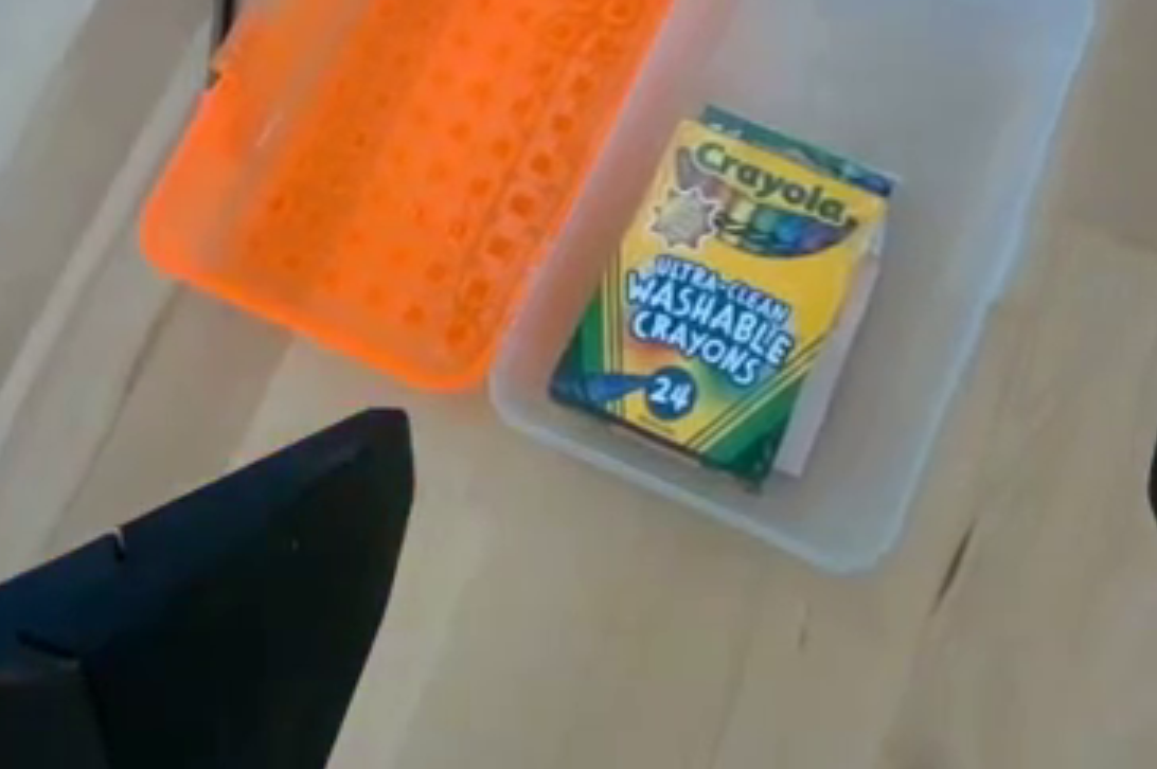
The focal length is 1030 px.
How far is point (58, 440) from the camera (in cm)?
36.1
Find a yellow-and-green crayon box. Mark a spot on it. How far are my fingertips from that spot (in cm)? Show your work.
Where the fingertips would meet: pixel (778, 476), depth: about 11.0 cm
Yellow-and-green crayon box: pixel (726, 303), depth: about 31.4 cm
Forward = object depth - fingertip depth = 31.4 - 11.0 = 20.4 cm
Right of the fingertips: about 0.3 cm
Down from the fingertips: about -1.7 cm
Total distance = sqrt(forward^2 + right^2 + down^2) = sqrt(20.4^2 + 0.3^2 + (-1.7)^2) = 20.5 cm
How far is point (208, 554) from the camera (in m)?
0.074
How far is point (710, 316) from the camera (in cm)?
31.3
